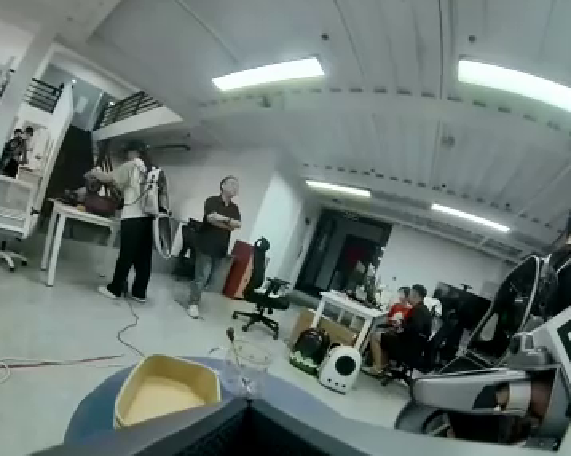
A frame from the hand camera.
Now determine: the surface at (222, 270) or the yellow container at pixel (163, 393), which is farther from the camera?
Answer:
The surface at (222, 270).
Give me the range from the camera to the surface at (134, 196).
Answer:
2095 millimetres.
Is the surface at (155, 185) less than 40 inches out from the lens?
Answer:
No.
